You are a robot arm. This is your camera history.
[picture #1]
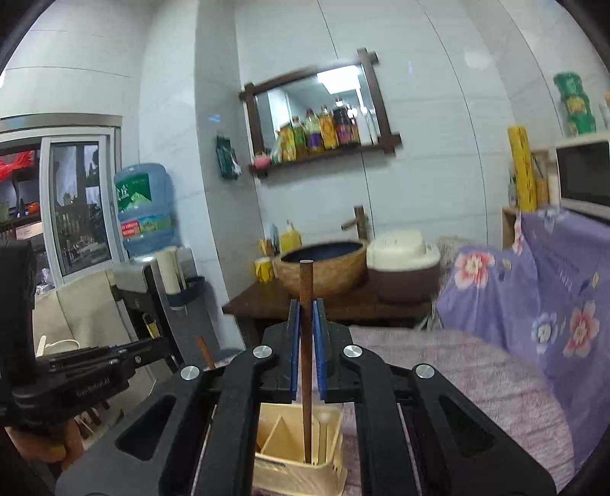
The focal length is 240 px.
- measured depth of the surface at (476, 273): 55.1 centimetres
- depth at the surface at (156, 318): 77.7 centimetres
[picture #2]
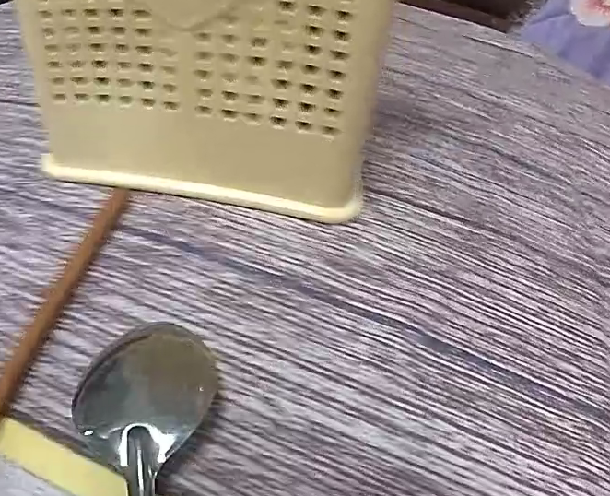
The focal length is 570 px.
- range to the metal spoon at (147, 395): 13.7 centimetres
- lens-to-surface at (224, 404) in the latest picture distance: 14.6 centimetres
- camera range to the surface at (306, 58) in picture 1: 97.5 centimetres
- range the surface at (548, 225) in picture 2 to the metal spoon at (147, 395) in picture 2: 20.1 centimetres
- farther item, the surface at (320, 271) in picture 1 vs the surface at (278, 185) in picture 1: the surface at (278, 185) in picture 1
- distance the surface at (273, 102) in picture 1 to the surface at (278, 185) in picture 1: 47.8 centimetres
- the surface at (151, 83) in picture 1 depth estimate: 87.4 centimetres
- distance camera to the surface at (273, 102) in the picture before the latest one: 110.3 centimetres
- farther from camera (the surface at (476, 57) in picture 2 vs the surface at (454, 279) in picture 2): the surface at (476, 57) in picture 2
